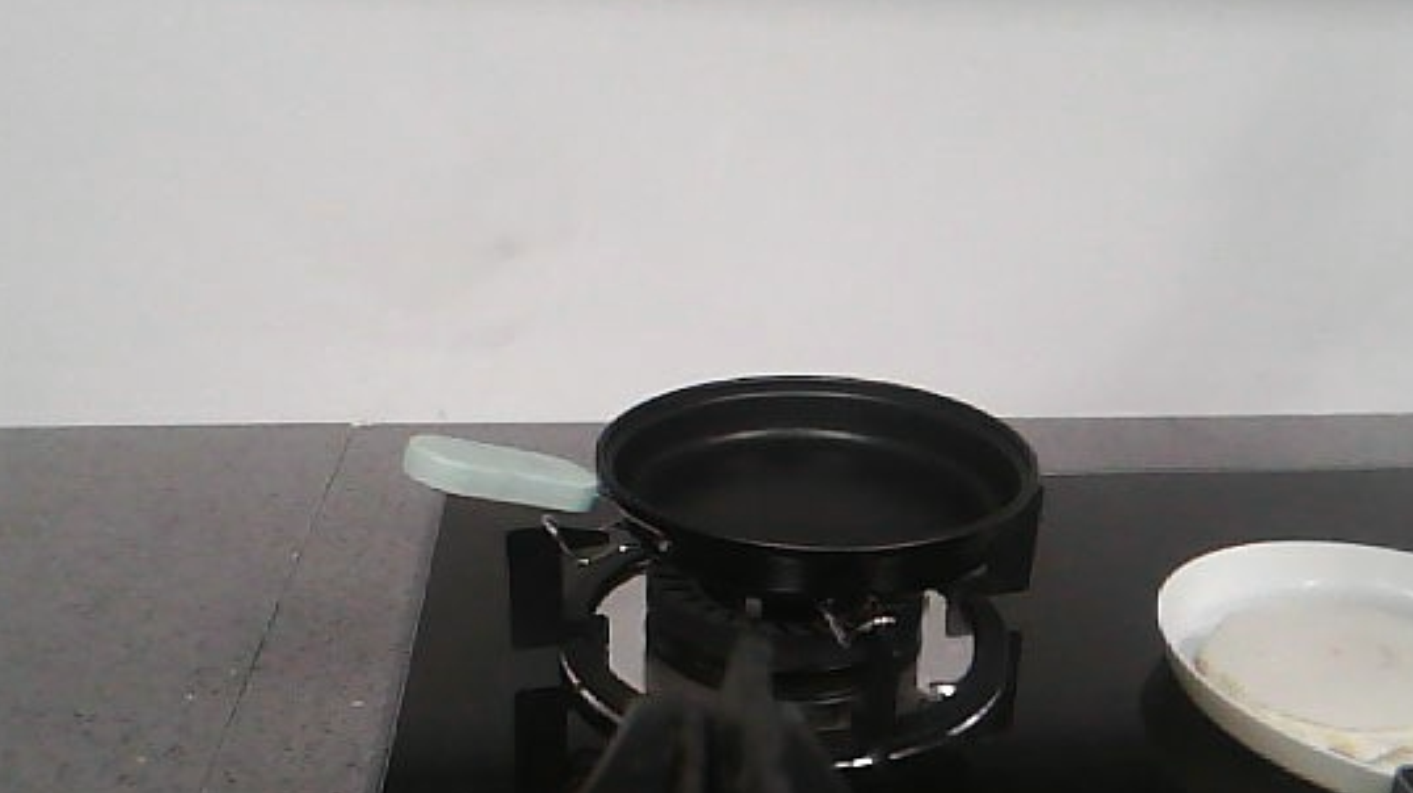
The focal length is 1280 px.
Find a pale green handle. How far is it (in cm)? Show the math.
Position in the image: (458, 466)
Edge pixels: (406, 457), (598, 491)
Apparent span = sqrt((598 - 406)^2 + (491 - 457)^2) = 195 px
True span ≈ 6.3 cm
Distance = focal length * true span / apparent span = 1280 * 6.3 / 195 = 41.4 cm
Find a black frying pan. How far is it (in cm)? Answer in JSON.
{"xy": [826, 489], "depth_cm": 53.1}
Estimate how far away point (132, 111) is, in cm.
66.2
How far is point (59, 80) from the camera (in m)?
0.652
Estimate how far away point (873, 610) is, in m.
0.440
